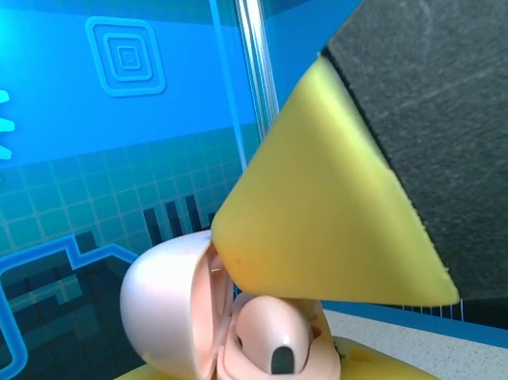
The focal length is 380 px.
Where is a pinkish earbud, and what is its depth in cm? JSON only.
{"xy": [273, 332], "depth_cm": 5.6}
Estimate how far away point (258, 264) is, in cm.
6.4
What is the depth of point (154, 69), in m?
0.622
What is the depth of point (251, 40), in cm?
74.8
